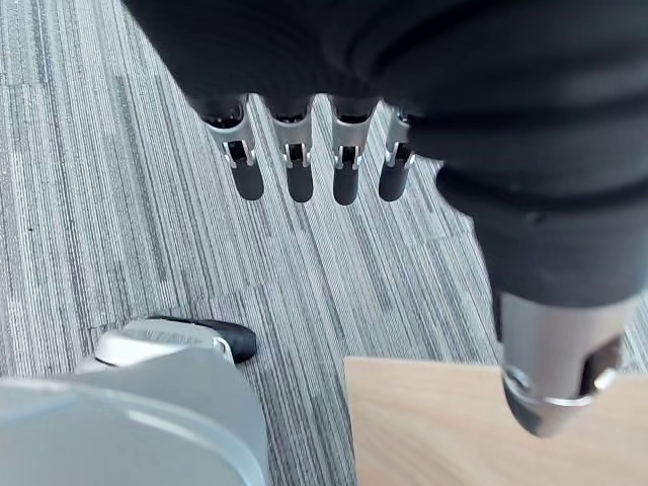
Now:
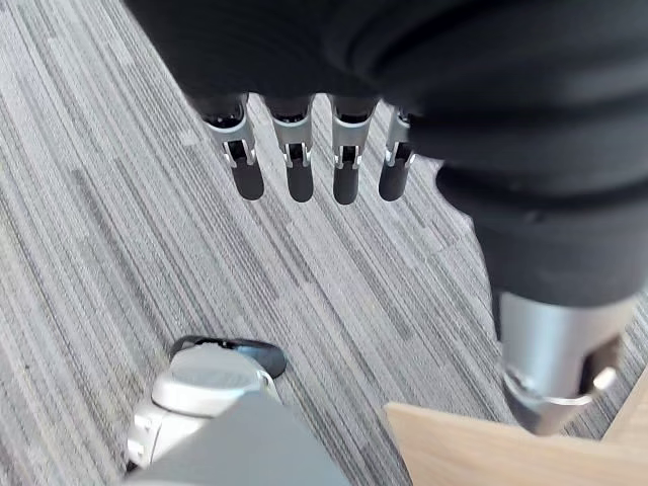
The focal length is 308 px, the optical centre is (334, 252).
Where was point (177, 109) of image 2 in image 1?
hidden
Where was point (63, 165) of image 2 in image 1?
[106, 70]
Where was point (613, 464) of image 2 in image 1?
hidden
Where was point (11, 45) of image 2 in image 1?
out of view
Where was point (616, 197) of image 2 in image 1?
on the gripper
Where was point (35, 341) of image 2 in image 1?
[40, 210]
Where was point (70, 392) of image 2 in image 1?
[57, 261]
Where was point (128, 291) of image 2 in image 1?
[132, 190]
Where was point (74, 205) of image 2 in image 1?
[106, 105]
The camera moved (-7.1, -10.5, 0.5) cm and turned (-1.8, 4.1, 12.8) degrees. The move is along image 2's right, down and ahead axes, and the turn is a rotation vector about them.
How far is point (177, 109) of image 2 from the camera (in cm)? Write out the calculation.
Same point in image 1: hidden, so can't triangulate
Depth by eye ~ 66.0 cm
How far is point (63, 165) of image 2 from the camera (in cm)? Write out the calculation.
Same point in image 1: (106, 70)
Lens distortion: small
With the camera's turn undone = (106, 70) rotated by (1.8, -4.1, -12.8) degrees = (26, 107)
Parallax in y = 107 - 165 = -58 px
Pixels from centre = 107 - 252 = -145 px
Depth = (focal length * move down - pixels from centre * move ahead) / parallax = (308 * (-10.5) - (-145) * 0.5) / (-58) = (-3234 - (-72.5)) / (-58) = -3161.5 / (-58) = 54.5 cm
